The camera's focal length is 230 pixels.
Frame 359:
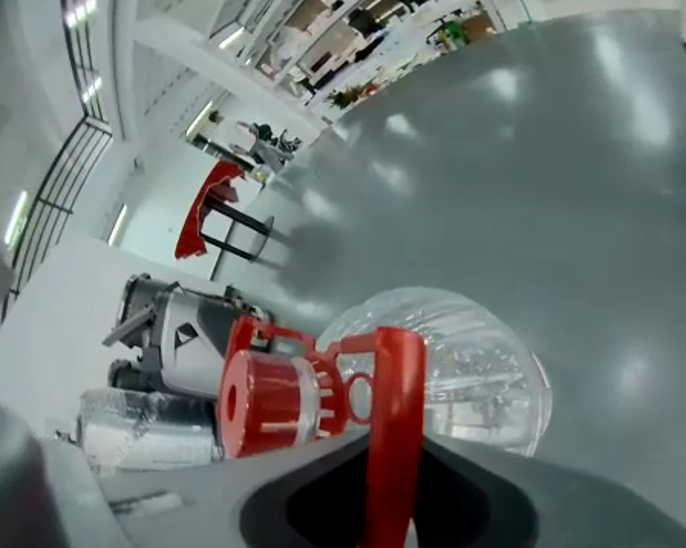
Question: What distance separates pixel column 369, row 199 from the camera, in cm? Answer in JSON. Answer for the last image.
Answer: {"value_cm": 114.7}

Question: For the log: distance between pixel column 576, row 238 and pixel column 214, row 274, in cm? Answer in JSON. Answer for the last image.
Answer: {"value_cm": 579.4}

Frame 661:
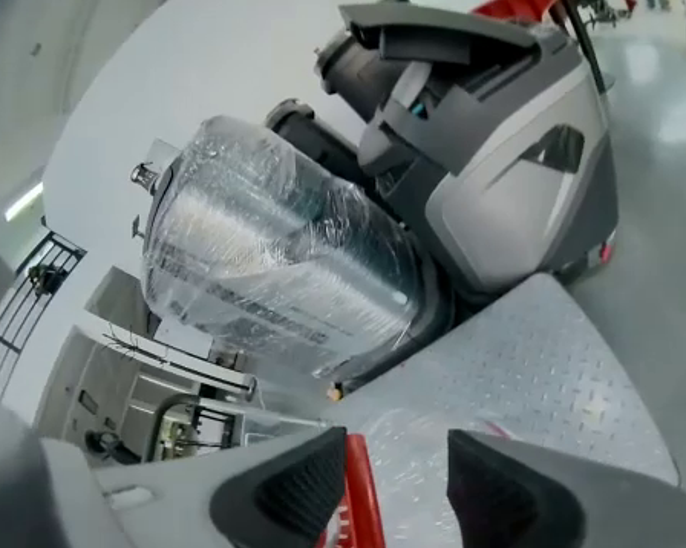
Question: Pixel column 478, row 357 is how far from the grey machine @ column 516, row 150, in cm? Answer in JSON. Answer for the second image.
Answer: {"value_cm": 52.0}

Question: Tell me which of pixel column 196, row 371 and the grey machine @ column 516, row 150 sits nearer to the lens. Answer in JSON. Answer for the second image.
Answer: {"value": "grey machine @ column 516, row 150"}

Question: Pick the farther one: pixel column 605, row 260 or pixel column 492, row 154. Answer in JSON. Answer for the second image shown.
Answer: {"value": "pixel column 605, row 260"}

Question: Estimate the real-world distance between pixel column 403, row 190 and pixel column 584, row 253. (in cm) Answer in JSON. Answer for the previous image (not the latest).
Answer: {"value_cm": 73.1}

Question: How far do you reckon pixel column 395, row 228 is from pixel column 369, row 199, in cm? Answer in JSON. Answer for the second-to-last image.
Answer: {"value_cm": 32.2}

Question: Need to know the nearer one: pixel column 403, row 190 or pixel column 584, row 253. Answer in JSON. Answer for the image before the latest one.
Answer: {"value": "pixel column 584, row 253"}

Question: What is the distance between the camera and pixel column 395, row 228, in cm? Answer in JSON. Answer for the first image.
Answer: {"value_cm": 89.9}

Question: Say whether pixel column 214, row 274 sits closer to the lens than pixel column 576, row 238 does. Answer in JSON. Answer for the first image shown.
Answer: {"value": false}

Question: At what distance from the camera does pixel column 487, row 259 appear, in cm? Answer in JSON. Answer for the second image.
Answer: {"value_cm": 54.0}

